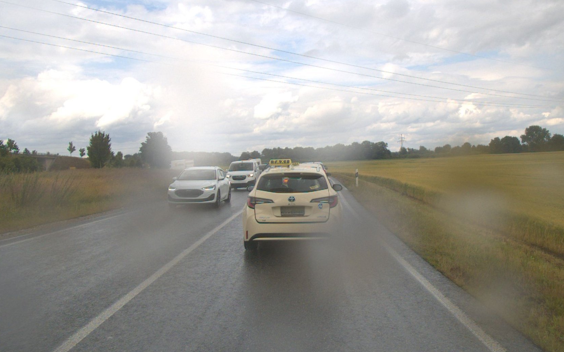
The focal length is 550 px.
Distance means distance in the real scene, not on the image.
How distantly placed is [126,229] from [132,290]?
6.84m

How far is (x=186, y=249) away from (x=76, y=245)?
244 cm

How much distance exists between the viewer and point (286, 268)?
8.20 m

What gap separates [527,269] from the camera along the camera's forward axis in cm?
764

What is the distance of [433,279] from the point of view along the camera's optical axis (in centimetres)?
726

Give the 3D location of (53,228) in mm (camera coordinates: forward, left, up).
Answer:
(13895, 5694, -1248)

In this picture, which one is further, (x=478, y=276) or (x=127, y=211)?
(x=127, y=211)

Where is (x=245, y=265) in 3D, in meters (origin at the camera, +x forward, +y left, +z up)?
(8.53, 0.56, -1.32)

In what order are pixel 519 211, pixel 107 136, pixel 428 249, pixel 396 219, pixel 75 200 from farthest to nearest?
pixel 107 136, pixel 75 200, pixel 519 211, pixel 396 219, pixel 428 249

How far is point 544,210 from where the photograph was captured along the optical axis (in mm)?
17397

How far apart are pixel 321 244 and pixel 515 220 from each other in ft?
30.0

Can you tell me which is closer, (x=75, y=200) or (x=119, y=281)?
(x=119, y=281)

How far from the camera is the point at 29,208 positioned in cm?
1998

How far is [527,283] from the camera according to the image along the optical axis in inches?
273

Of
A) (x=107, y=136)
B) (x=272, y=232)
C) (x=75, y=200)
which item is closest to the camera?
(x=272, y=232)

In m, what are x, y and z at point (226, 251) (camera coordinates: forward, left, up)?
(9.67, 0.96, -1.27)

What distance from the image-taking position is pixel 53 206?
18.5 metres

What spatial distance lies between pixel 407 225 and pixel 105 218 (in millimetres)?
8750

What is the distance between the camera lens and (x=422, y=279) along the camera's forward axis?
7224 millimetres

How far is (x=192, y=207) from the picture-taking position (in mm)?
20072

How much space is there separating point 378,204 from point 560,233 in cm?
633

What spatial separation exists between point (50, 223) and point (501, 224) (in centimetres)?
1352
